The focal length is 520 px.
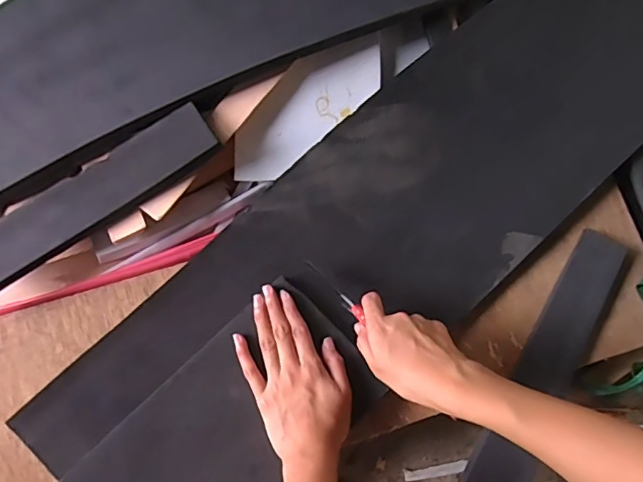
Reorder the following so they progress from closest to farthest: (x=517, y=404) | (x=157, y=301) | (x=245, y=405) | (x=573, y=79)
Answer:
(x=517, y=404), (x=245, y=405), (x=157, y=301), (x=573, y=79)

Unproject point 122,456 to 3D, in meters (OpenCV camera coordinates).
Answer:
(-0.176, 0.195, 0.456)

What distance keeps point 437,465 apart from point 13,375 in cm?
44.2

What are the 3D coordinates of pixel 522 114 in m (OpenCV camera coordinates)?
(0.222, -0.134, 0.571)

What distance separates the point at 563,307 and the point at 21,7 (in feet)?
2.155

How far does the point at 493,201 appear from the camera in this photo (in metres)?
0.538

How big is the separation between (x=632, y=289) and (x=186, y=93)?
0.493 metres

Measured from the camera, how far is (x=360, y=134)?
0.549 meters

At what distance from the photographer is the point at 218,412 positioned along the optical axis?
470 millimetres

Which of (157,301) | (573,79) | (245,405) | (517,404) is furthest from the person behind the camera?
(573,79)

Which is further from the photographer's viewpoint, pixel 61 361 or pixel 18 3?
pixel 18 3

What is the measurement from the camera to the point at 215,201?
1.822 feet

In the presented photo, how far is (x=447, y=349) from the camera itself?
0.412 meters

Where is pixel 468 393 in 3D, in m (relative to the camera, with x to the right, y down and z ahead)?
(0.111, 0.116, 0.372)

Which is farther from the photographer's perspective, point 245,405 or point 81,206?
point 81,206

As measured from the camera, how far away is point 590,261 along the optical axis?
0.520 metres

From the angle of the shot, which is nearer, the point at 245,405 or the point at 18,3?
the point at 245,405

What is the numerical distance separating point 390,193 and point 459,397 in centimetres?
23.9

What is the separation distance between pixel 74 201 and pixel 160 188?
0.083 metres

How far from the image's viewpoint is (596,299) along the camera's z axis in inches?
19.97

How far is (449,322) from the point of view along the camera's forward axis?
1.679 feet

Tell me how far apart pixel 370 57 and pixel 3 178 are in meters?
0.392

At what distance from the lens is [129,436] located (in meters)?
0.459
